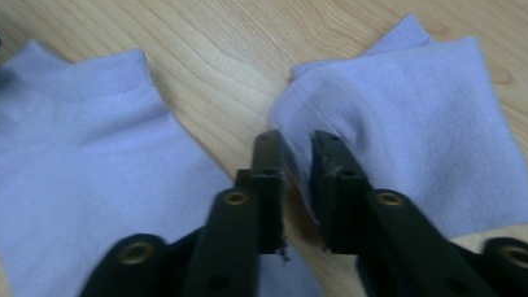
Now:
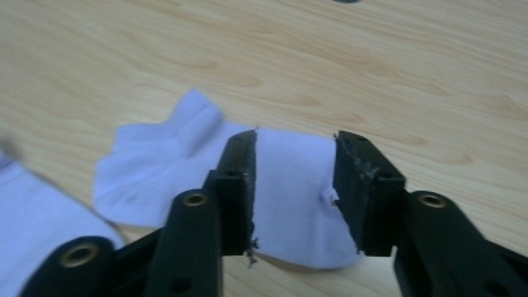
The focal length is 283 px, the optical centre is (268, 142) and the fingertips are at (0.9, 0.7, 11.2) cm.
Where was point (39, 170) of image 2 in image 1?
[197, 133]
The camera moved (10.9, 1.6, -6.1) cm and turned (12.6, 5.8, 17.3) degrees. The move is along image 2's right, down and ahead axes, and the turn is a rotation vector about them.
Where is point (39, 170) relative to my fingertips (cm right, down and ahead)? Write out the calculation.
Same point in image 1: (197, 133)
Lens distortion: small
With the camera's turn undone = (197, 133) rotated by (-12.6, -5.8, -17.3) degrees = (174, 223)
Shift in x = 174 − 39 = 135 px
Pixels from centre = 174 − 268 = -94 px
Depth = (focal length × move right − pixels from centre × move ahead) ÷ shift = (283 × 10.9 − (-94) × (-6.1)) ÷ 135 = (3084.7 − 573.4) ÷ 135 = 2511.3 ÷ 135 = 18.6 cm
Right of the camera ≈ -15.2 cm
Down from the camera ≈ 1.9 cm
From the fingertips = (right, down, depth) − fingertips = (-15.2, 1.9, 18.6) − (0.9, 0.7, 11.2) = (-16.1, 1.2, 7.4) cm
Between the fingers? no
